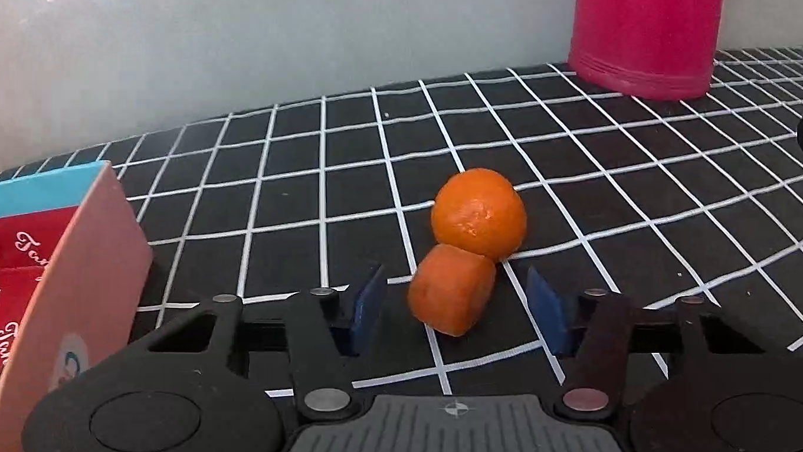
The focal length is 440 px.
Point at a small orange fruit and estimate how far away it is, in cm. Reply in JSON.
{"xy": [478, 213], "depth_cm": 17.1}
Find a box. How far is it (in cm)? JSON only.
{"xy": [88, 282], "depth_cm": 12.1}
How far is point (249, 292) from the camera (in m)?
0.175
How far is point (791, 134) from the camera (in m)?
0.286
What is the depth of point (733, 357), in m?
0.064
